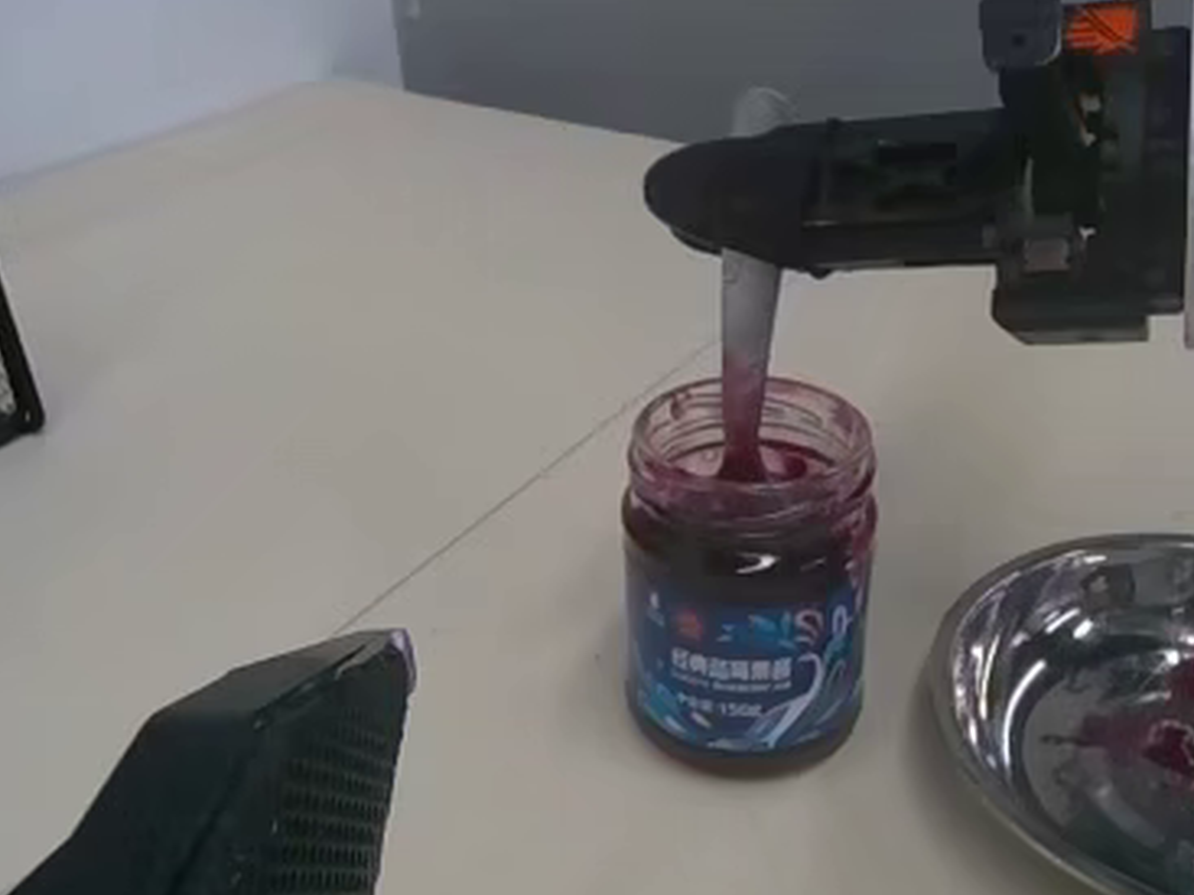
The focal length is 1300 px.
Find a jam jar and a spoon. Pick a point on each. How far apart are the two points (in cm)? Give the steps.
Jam jar: pixel (743, 584), depth ≈ 27.5 cm
Spoon: pixel (743, 349), depth ≈ 27.4 cm
Difference across the image ≈ 5.0 cm
Depth difference = 27.5 - 27.4 = 0.1 cm
Straight-line distance = √(difference across the image² + depth difference²) = √(5.0² + 0.1²) = 5.0 cm
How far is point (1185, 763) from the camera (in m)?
0.306
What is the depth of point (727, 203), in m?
0.254
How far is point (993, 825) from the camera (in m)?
0.297
